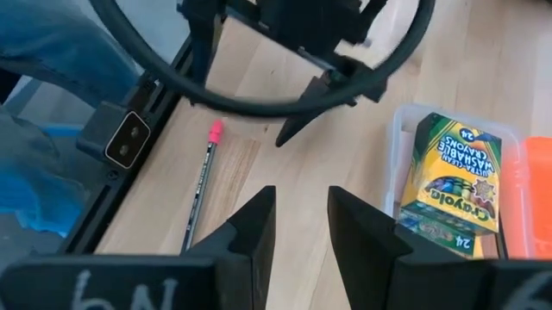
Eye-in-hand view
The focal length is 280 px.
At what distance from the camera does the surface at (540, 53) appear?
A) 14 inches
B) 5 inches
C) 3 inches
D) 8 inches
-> A
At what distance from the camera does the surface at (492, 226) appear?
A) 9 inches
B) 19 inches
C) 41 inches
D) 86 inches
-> A
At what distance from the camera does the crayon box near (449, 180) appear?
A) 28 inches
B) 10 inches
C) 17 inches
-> B
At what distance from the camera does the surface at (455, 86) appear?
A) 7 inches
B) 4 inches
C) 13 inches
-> C
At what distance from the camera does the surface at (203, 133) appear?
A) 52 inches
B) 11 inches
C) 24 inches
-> B
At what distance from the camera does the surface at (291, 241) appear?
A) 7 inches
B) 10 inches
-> B
